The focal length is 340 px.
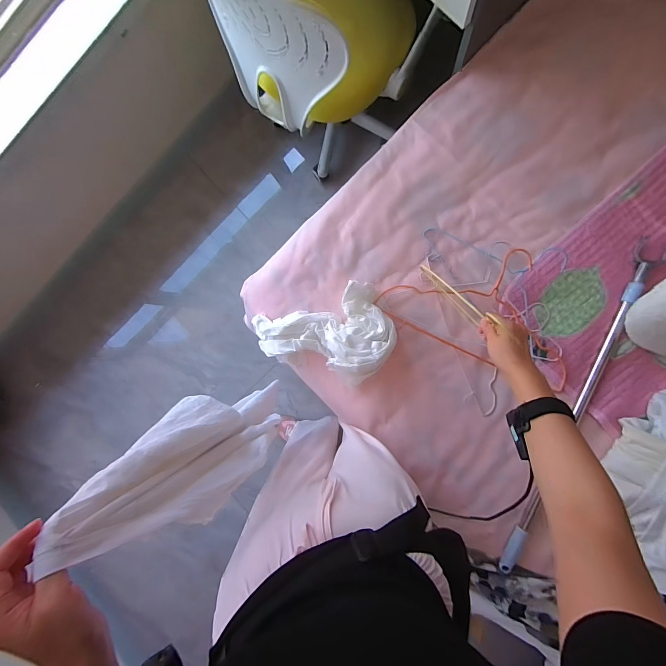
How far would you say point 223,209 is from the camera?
56.20 inches

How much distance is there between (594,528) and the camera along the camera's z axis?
0.31 m

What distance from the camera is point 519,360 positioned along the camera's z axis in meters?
0.49

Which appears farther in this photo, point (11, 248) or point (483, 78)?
point (11, 248)

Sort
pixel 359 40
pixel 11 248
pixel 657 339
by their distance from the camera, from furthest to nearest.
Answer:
pixel 11 248 → pixel 359 40 → pixel 657 339

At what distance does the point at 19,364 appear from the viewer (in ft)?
4.36

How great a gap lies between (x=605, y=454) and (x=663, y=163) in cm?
59.3

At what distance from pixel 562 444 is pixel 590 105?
2.367 ft

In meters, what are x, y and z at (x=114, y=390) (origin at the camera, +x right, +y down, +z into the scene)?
(-0.874, 0.230, 1.366)

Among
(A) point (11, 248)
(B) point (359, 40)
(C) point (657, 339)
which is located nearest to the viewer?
(C) point (657, 339)

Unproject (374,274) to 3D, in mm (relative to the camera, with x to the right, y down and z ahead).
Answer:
(97, -135, 789)

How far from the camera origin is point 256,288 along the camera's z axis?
835 mm

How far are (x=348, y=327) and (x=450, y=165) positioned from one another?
1.375 feet

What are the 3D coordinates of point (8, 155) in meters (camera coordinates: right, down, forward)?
(-0.911, -0.498, 0.957)

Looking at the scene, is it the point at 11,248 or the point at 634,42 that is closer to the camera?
the point at 634,42

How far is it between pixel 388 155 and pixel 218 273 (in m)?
0.85

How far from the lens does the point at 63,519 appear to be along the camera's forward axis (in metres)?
0.31

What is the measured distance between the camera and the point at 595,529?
0.30 metres

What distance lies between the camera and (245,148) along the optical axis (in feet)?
4.37

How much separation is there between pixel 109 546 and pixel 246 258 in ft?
3.69

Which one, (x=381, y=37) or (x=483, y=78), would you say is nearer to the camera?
(x=483, y=78)

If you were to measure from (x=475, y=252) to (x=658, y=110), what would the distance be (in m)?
0.43

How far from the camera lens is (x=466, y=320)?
743 mm
